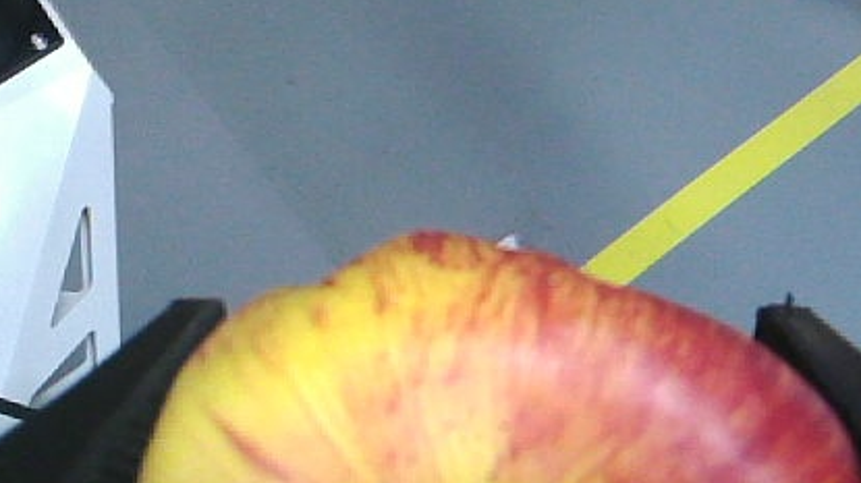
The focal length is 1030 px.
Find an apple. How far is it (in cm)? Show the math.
Position in the image: (463, 444)
Endpoints: (152, 441), (847, 441)
Apparent size = 847 - 152 = 695 px
Physical size ≈ 6.0 cm
Depth = focal length · physical size / apparent size = 1030 · 6.0 / 695 = 8.9 cm
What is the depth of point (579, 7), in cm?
149.1
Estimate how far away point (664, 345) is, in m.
0.09
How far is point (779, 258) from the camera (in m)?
1.20
